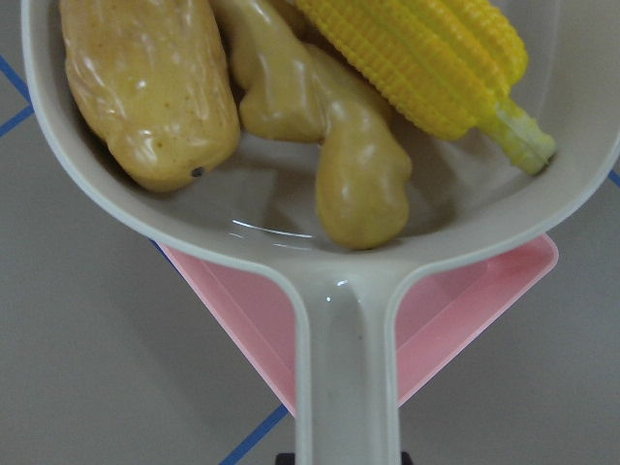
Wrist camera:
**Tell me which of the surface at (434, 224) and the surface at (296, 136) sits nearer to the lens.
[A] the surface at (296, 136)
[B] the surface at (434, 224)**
[A]

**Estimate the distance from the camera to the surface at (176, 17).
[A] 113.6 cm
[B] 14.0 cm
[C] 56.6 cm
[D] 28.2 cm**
[B]

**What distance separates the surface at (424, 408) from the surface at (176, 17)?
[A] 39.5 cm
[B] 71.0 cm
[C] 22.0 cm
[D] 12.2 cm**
[A]

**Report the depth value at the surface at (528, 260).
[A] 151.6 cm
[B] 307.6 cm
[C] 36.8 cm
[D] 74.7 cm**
[C]

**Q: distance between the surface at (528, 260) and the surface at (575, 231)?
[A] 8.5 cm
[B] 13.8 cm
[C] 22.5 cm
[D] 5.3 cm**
[B]

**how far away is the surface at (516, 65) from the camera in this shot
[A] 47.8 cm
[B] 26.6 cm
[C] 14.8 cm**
[C]

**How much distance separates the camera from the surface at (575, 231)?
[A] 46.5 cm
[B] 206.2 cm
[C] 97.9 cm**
[A]

